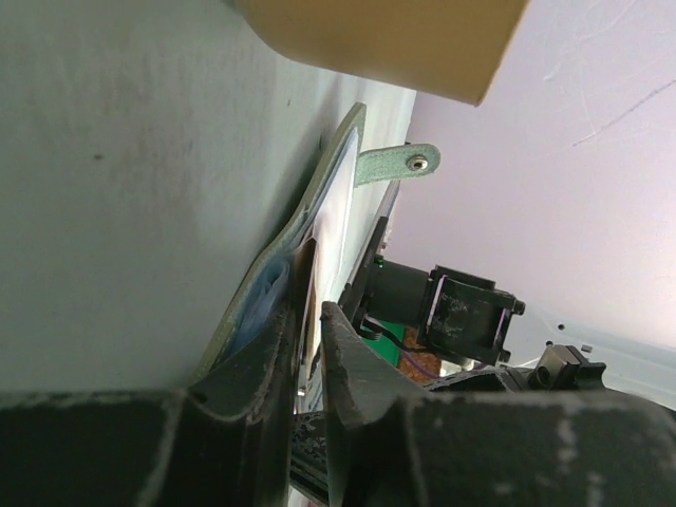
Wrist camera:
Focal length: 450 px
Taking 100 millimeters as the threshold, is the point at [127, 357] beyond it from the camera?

no

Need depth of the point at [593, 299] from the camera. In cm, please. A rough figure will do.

78 centimeters

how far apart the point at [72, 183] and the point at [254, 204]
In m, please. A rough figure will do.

0.06 meters

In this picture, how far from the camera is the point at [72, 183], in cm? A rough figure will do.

5 centimeters

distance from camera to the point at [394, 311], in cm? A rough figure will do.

46 centimeters

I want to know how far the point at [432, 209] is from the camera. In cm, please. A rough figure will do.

77 centimeters

